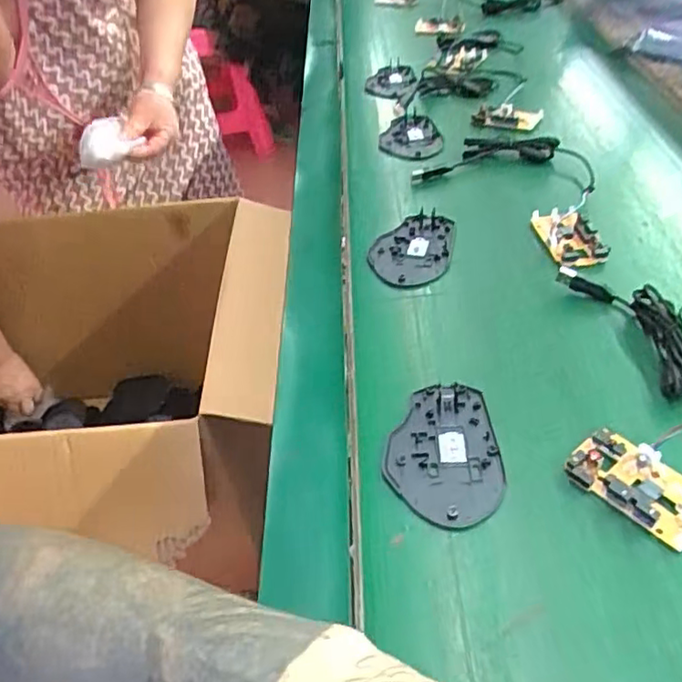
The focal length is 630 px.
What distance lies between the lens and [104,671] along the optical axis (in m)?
0.26

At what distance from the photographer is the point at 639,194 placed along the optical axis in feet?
2.06

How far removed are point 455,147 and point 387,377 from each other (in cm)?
37.9

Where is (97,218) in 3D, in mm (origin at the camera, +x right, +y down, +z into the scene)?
(-342, -172, 885)

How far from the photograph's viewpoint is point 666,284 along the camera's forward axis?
524 millimetres

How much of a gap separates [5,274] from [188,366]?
0.32 metres

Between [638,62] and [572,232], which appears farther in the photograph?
[638,62]

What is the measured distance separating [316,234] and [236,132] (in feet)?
7.63

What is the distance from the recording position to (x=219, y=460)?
0.61m

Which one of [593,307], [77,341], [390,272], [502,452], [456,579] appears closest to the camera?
[456,579]

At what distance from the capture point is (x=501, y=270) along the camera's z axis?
0.56m

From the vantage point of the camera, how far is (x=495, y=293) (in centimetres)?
53.0

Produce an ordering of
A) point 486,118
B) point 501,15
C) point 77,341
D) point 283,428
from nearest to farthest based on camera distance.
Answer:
point 283,428 < point 486,118 < point 77,341 < point 501,15

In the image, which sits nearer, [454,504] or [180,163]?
[454,504]

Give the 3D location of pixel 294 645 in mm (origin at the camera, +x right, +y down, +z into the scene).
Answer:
(-18, 120, 248)

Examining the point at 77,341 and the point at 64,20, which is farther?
the point at 77,341

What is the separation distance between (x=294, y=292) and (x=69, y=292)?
557mm

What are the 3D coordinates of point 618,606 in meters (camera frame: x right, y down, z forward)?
(0.145, 0.139, 0.330)

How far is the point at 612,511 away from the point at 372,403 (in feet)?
0.56

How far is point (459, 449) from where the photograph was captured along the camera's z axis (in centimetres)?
41.0

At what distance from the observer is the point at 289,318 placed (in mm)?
558

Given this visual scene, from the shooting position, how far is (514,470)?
15.67 inches

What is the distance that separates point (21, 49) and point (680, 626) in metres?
0.91
